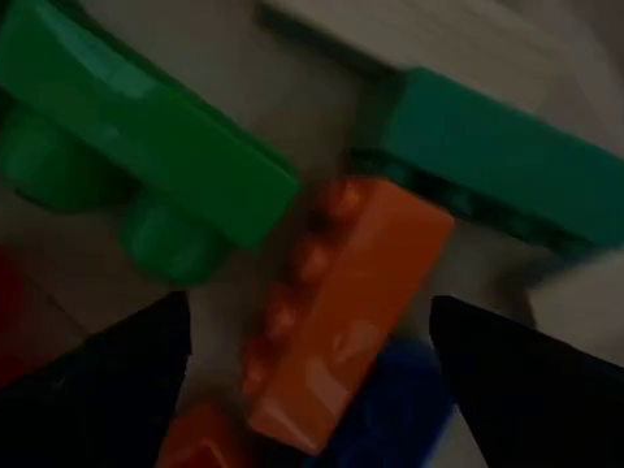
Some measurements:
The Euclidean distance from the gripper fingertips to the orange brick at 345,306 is 1.7 centimeters.
